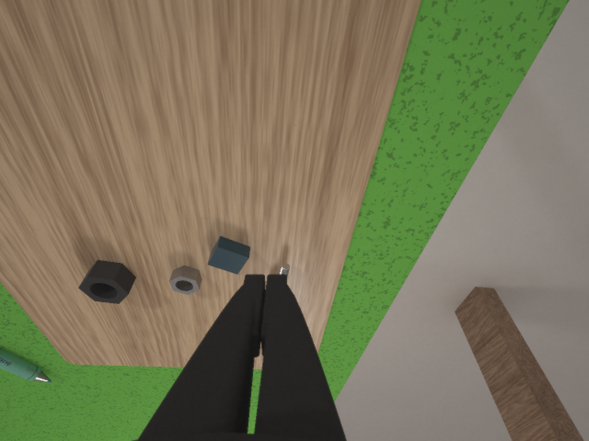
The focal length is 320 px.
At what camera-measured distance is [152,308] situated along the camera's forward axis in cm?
35.5

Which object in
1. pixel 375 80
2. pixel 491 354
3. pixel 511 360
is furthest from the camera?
pixel 491 354

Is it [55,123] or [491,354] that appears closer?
[55,123]

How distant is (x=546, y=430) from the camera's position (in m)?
1.331

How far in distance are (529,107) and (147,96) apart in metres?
1.374

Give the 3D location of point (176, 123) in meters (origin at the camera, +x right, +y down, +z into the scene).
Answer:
(-0.079, -0.065, 0.214)

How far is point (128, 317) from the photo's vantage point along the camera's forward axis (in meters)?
0.367

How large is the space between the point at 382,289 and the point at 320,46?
0.248 meters

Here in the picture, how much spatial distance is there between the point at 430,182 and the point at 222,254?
182 millimetres

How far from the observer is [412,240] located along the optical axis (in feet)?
0.959

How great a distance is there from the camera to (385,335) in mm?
2205

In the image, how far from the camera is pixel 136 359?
435 millimetres

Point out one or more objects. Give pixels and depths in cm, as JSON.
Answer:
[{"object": "block", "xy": [229, 255], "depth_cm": 28.1}, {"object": "nut", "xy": [187, 276], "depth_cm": 30.2}, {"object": "marker", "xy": [21, 367], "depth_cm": 42.3}]

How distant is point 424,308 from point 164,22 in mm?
2120

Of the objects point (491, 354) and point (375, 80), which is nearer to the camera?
point (375, 80)

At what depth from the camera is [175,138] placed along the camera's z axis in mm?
221

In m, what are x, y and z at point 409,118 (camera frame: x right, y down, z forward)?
(0.077, -0.069, 0.216)

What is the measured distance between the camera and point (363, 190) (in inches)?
9.95
